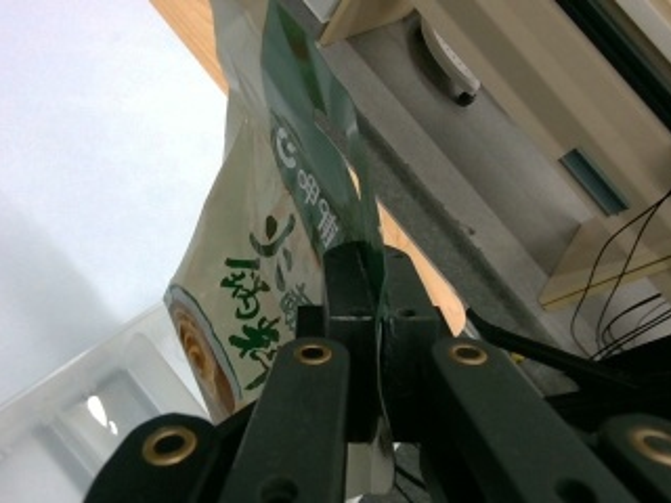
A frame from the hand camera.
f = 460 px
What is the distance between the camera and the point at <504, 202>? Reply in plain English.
The point at <504, 202> sits about 166.4 cm away.
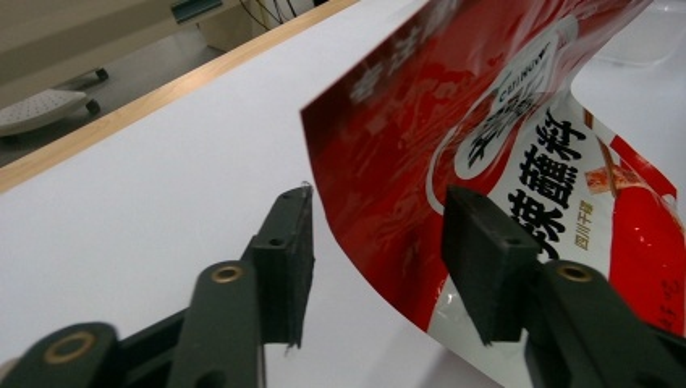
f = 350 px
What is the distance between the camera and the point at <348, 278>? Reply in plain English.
The point at <348, 278> sits about 20.4 cm away.
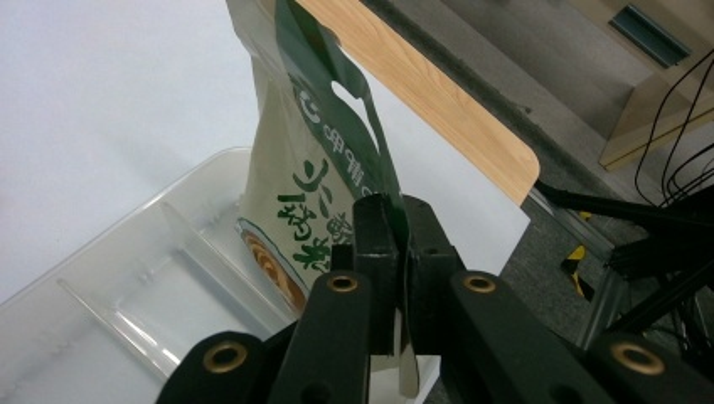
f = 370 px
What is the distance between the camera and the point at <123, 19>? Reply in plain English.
The point at <123, 19> sits about 27.4 cm away.
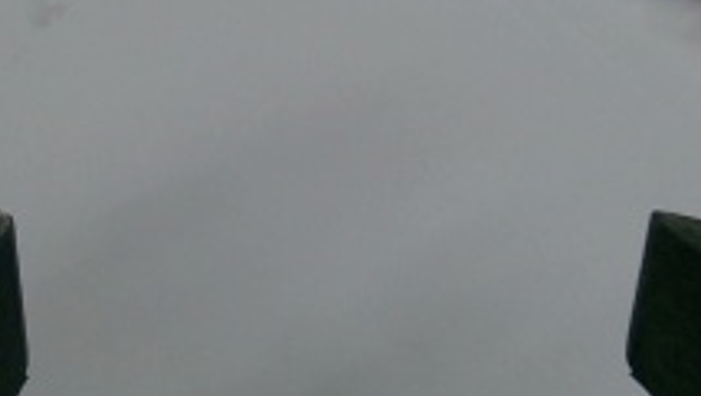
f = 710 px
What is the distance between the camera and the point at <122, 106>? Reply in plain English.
The point at <122, 106> sits about 20.1 cm away.
